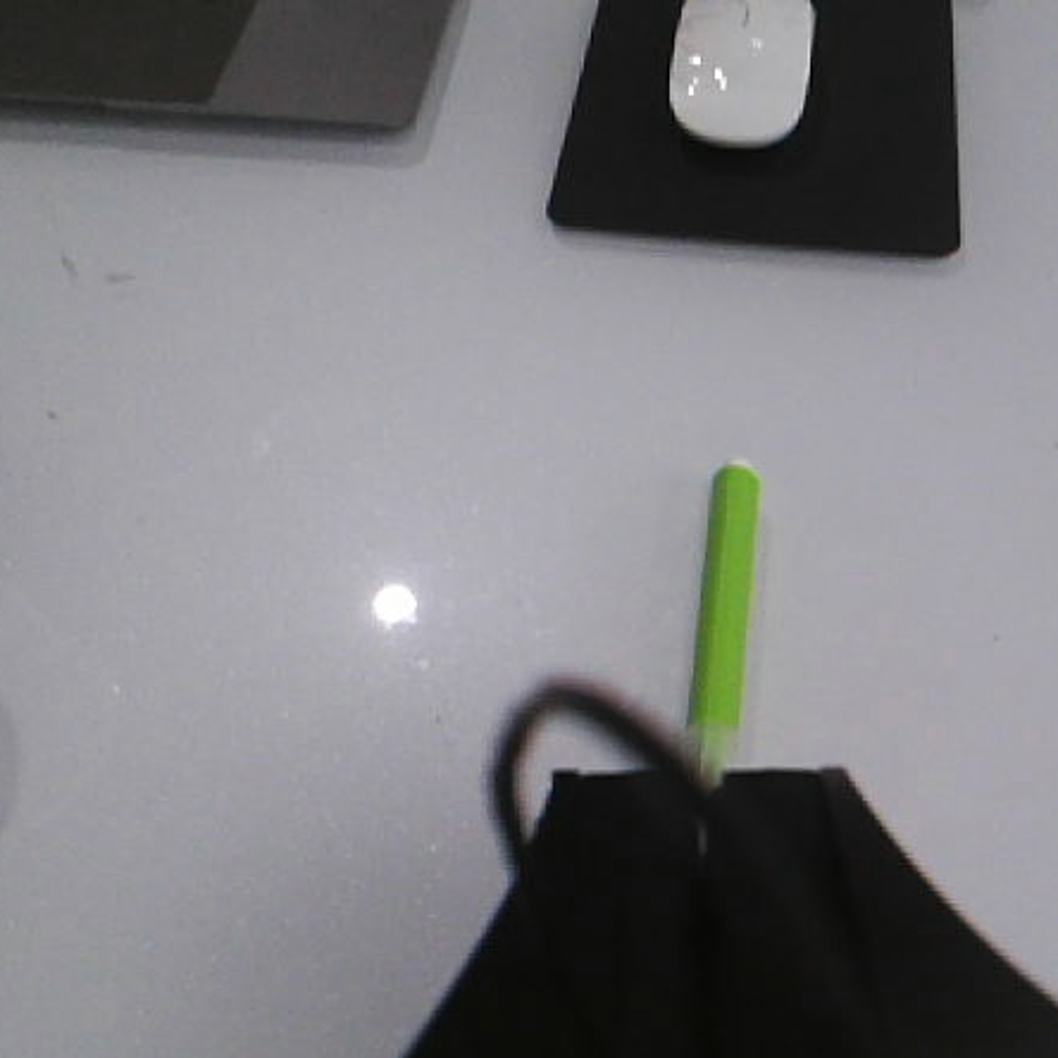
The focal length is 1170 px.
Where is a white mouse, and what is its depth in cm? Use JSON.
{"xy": [739, 77], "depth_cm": 48.4}
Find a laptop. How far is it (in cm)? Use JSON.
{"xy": [299, 60], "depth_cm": 50.5}
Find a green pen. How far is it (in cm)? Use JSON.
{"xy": [732, 494], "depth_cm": 37.7}
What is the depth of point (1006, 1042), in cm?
7.5
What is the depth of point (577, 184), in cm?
47.5
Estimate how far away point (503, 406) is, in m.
0.41
